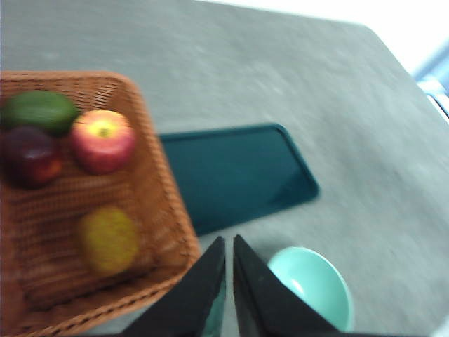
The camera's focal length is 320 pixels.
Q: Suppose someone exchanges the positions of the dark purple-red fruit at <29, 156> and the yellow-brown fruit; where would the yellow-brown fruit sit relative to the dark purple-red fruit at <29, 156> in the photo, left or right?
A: left
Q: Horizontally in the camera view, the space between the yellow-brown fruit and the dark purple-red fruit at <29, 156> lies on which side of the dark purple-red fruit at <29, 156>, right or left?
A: right
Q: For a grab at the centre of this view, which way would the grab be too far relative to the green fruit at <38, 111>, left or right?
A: right
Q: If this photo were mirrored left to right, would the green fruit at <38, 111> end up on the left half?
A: no
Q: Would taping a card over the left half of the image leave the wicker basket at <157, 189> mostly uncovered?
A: no
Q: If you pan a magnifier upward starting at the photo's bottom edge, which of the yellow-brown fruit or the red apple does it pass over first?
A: the yellow-brown fruit
